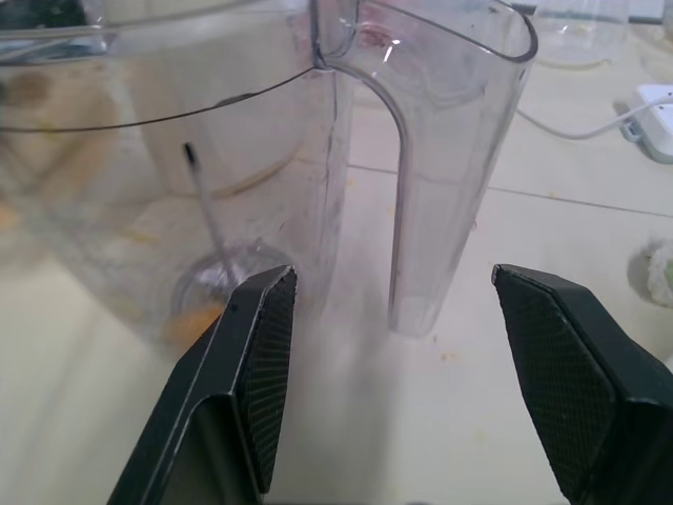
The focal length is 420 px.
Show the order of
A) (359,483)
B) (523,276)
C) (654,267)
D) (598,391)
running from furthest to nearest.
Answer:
1. (654,267)
2. (359,483)
3. (523,276)
4. (598,391)

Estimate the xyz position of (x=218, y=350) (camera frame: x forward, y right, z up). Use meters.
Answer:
(0.065, -0.018, -0.016)

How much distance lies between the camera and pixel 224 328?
2.72 inches

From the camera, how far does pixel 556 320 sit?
0.234 ft

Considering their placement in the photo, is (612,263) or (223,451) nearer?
(223,451)

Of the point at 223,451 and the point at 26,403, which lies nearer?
the point at 223,451

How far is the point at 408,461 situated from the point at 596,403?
0.128m

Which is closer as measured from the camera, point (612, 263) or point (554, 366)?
point (554, 366)

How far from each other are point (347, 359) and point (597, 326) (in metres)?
0.147

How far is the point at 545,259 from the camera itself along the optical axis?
252 millimetres

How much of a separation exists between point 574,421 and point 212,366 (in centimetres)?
5.8

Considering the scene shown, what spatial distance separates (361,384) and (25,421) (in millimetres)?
150

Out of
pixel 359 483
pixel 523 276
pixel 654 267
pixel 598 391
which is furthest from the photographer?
pixel 654 267

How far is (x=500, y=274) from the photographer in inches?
3.76

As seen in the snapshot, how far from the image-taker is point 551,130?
348 mm

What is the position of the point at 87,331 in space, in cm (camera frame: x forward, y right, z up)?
(20.7, -12.2, -4.1)

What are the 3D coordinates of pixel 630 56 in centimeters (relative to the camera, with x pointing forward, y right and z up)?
(45.4, 32.8, 21.4)

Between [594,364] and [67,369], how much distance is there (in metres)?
0.218

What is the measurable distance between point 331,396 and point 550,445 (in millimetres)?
128

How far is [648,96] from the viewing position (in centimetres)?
34.8

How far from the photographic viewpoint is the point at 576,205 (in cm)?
29.0

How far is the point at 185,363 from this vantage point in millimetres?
64

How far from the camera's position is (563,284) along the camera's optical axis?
7.8 cm
